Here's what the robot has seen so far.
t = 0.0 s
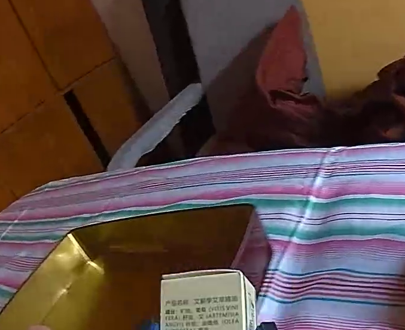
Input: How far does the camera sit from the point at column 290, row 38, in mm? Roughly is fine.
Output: 859
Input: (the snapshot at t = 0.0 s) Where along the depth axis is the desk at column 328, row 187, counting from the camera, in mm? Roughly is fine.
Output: 389
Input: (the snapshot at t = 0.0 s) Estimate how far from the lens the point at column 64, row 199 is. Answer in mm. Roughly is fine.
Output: 736
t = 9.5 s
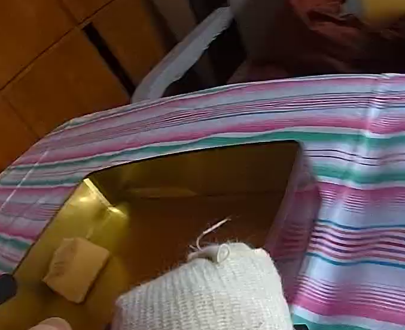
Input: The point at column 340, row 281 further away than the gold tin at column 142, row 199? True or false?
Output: false
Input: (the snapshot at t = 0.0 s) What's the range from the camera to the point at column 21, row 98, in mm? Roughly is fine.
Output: 1127
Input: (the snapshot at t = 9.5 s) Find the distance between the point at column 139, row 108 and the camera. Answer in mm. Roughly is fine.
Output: 642
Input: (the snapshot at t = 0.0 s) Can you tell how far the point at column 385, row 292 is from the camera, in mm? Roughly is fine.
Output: 243
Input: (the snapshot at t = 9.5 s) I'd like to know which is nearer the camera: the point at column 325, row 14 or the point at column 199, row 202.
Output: point at column 199, row 202
